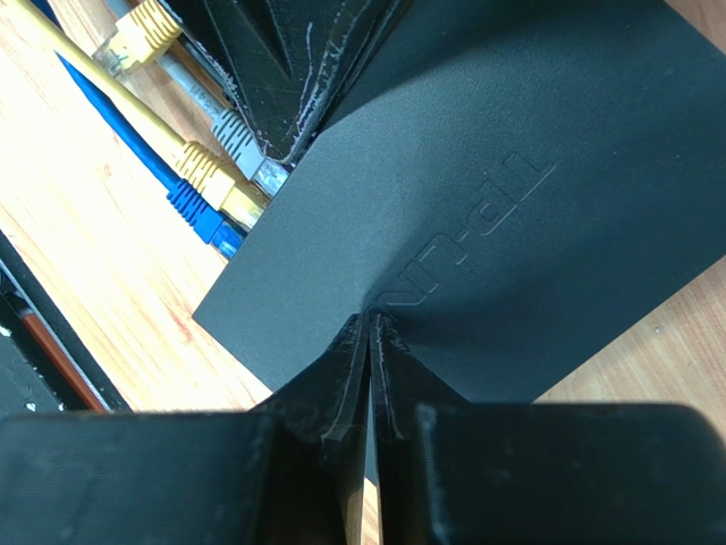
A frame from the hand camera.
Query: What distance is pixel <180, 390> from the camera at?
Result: Maybe 224 mm.
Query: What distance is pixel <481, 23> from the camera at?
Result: Maybe 116 mm.
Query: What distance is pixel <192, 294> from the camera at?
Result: Maybe 204 mm.
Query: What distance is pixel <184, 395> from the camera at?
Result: Maybe 225 mm.
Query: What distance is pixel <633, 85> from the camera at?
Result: Maybe 111 mm.
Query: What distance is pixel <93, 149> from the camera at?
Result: Maybe 197 mm.
